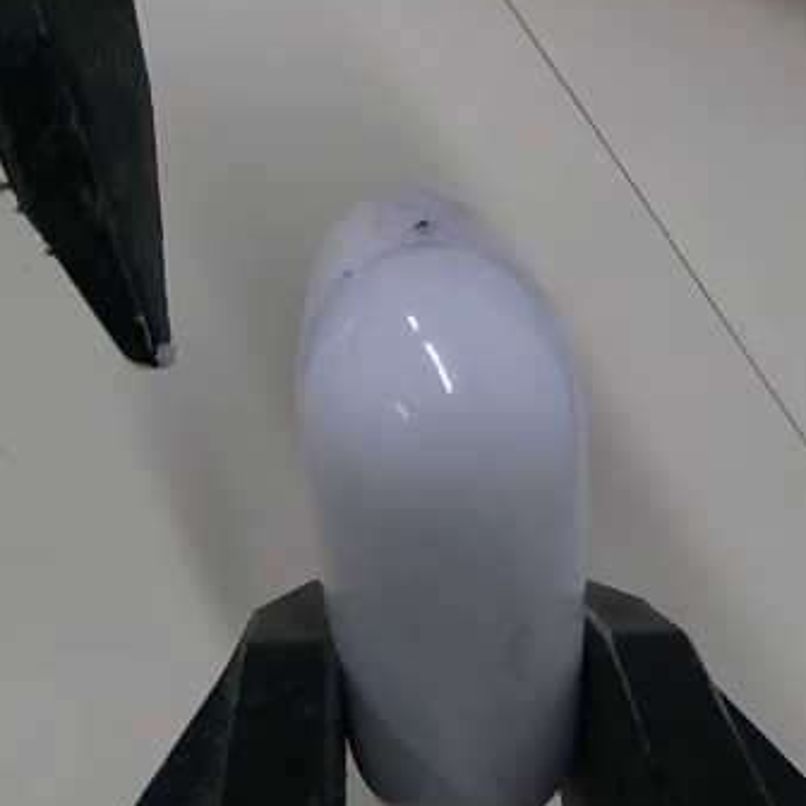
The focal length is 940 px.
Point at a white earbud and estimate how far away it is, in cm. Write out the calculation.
Pixel: (440, 389)
Edge pixels: (322, 533), (583, 493)
Apparent size = √((583 − 322)² + (533 − 493)²) = 264 px
Real size ≈ 2.0 cm
Distance from the camera = focal length × real size ÷ apparent size = 940 × 2.0 ÷ 264 = 7.1 cm
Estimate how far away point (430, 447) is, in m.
0.07
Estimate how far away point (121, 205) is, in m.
0.08
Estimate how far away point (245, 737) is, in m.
0.07
